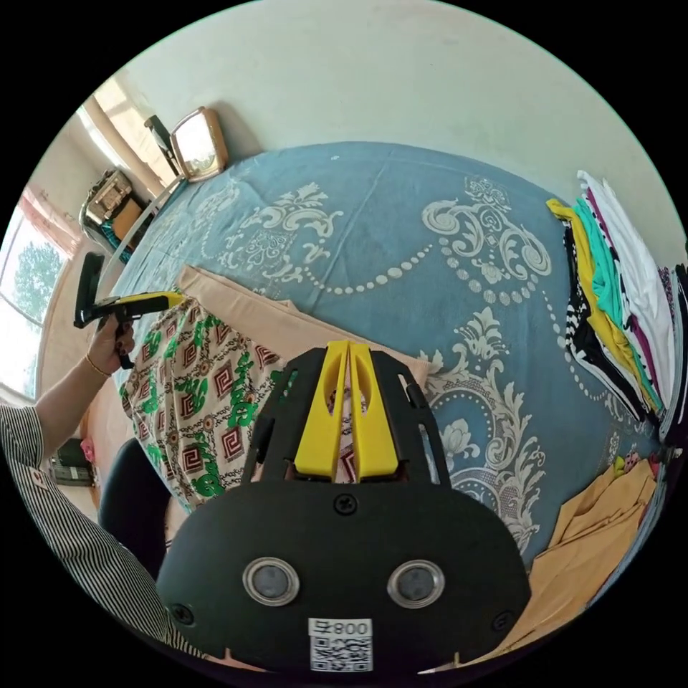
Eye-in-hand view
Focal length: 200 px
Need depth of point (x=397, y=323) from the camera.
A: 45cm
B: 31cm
B
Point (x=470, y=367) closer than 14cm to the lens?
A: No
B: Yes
A
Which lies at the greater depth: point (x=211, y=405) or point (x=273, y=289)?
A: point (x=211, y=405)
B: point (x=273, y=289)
B
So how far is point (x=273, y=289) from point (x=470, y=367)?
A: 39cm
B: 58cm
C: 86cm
A
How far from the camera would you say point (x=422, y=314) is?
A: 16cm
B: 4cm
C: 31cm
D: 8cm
C
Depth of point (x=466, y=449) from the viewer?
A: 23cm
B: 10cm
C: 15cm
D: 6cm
A
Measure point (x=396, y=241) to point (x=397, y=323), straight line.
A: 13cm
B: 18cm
B
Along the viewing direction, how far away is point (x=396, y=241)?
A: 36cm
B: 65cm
A
